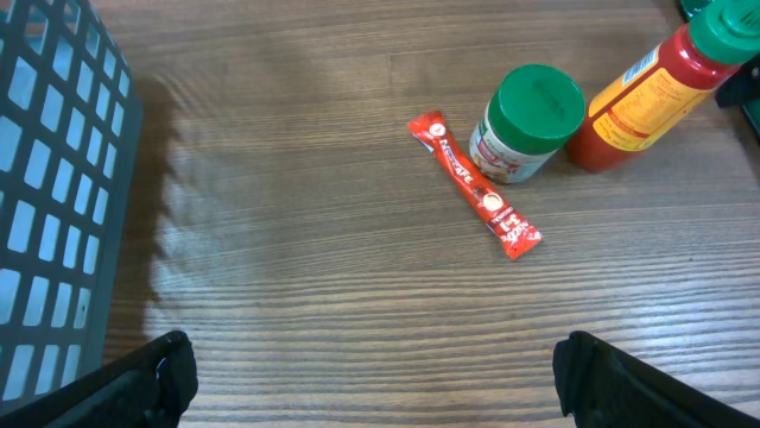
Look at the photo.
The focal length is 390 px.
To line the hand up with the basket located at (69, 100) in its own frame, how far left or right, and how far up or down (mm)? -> left: 197 and up: 31
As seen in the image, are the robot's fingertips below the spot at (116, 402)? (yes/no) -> no
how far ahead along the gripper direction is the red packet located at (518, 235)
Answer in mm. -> 213
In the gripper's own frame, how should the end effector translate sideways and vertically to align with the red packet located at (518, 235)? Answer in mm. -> right: 116 and down: 86
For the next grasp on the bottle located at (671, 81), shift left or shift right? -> right
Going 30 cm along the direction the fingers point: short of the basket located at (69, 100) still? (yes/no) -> no
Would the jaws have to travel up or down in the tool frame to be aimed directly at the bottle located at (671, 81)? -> up
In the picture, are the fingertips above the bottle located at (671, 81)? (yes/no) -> no
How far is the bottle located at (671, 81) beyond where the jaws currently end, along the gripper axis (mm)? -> 195
